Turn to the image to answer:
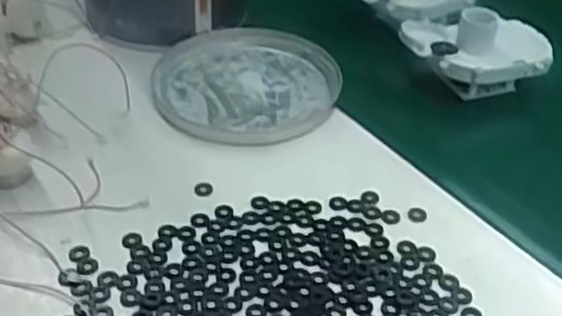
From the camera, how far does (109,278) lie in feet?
1.188

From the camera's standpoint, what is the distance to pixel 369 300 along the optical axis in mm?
357

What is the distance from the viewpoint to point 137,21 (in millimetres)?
526

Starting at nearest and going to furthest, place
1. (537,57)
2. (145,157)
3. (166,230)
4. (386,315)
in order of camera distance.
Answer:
(386,315)
(166,230)
(145,157)
(537,57)

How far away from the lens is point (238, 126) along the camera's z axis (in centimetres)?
47.1

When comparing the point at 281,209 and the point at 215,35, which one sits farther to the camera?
the point at 215,35

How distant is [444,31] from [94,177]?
0.274 m

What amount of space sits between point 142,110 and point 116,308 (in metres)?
0.165

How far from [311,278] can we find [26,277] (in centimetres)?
14.6

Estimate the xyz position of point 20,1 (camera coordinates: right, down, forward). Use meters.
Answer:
(-0.193, -0.115, 0.528)

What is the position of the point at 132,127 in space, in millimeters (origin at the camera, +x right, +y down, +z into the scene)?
(-98, -20, 467)

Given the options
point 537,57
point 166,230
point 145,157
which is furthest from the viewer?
point 537,57

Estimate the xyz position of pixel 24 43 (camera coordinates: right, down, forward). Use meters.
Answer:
(-0.189, -0.084, 0.526)

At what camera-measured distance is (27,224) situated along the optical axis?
0.389 metres

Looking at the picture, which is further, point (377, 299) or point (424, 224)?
point (424, 224)

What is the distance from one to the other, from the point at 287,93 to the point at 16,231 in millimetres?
210

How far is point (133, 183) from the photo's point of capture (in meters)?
0.421

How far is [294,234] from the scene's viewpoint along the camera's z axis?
1.294 feet

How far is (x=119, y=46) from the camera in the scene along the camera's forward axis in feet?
1.773

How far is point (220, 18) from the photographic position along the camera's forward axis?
0.548 meters

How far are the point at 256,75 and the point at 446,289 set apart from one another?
22.5 centimetres

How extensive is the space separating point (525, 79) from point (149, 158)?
0.925 feet
